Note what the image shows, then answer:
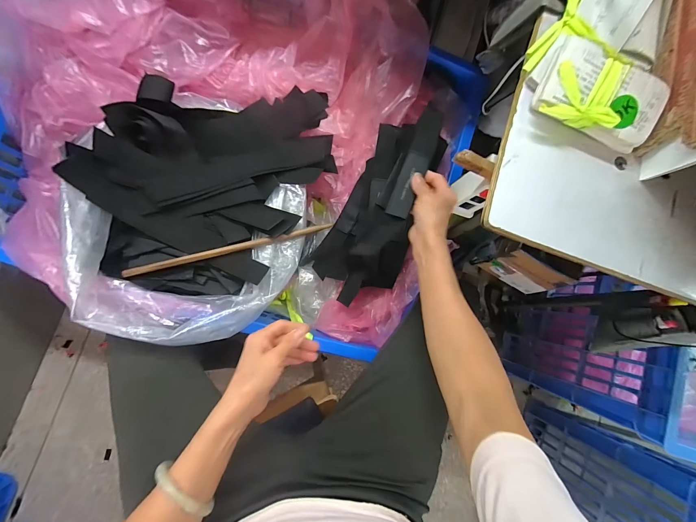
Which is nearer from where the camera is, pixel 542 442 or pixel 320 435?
pixel 320 435

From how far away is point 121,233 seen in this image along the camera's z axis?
49.7 centimetres

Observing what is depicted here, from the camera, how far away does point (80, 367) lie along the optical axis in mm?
829

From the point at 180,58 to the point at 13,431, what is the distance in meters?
1.027

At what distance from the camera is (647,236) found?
312 millimetres

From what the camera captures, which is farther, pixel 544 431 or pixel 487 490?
pixel 544 431

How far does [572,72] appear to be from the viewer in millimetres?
273

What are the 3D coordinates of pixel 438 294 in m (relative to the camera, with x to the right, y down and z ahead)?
(0.114, 0.042, 0.379)

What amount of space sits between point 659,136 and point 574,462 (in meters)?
0.893

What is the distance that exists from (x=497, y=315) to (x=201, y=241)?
0.930m

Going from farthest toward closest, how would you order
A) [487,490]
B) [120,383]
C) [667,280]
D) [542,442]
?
1. [542,442]
2. [120,383]
3. [667,280]
4. [487,490]

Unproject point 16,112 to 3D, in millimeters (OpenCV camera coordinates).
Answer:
(-578, -259, 522)

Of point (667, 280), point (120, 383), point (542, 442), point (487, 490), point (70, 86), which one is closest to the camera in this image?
point (487, 490)

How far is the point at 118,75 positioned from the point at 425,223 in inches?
24.05

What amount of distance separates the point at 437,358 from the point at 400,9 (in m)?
0.610

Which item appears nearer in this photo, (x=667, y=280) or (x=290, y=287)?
(x=667, y=280)

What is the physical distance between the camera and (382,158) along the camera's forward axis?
0.556 meters

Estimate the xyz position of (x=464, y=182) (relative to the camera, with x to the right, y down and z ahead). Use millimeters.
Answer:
(168, -113, 432)

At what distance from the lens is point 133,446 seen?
0.408 m

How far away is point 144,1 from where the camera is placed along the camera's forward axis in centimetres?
50.0

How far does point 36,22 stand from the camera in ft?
1.568

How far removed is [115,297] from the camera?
0.458 metres

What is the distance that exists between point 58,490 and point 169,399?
2.505 feet
